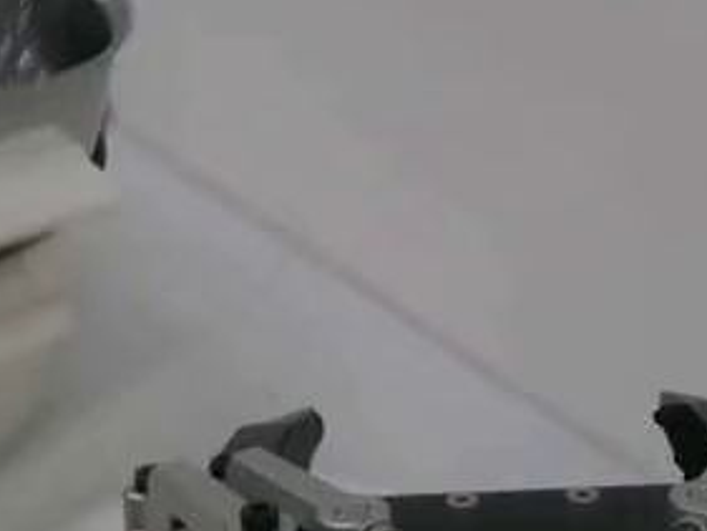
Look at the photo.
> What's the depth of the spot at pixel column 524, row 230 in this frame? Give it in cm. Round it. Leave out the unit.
58
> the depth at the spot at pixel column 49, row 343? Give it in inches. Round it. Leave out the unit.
14
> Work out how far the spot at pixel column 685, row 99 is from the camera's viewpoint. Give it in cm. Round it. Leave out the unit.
49
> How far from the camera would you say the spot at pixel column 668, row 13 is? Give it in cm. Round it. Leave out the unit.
48
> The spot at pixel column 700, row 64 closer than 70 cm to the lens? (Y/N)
Y
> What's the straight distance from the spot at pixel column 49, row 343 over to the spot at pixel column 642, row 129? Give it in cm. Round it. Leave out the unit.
37
